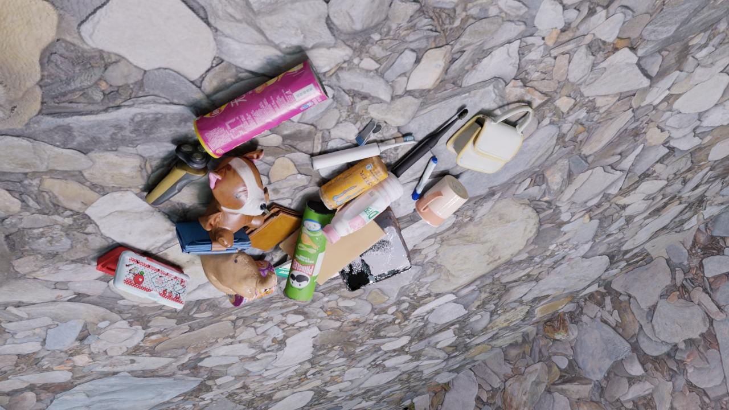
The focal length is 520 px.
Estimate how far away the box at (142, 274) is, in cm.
112.1
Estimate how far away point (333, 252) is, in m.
1.212
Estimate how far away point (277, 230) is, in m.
1.146
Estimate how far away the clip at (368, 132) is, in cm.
101.8
